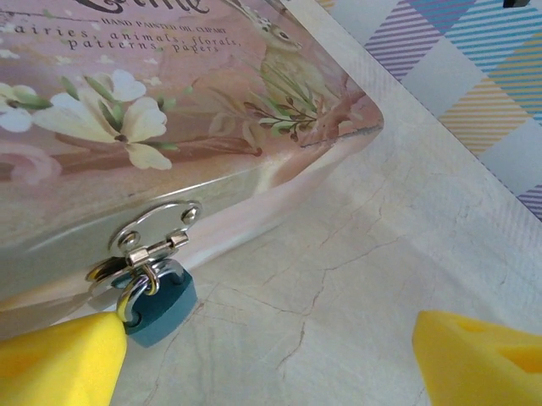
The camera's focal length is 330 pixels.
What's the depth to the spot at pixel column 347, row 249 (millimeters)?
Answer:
220 mm or so.
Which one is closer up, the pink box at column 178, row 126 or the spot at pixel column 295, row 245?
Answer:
It's the pink box at column 178, row 126.
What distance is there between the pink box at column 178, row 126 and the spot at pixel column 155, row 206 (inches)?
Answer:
Just about 0.9 in.
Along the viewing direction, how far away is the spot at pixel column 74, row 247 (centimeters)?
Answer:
Around 6.4 cm.
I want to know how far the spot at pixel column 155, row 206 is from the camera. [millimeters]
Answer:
Depth: 72 mm.
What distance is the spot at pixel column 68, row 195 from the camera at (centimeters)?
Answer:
Around 6.2 cm.
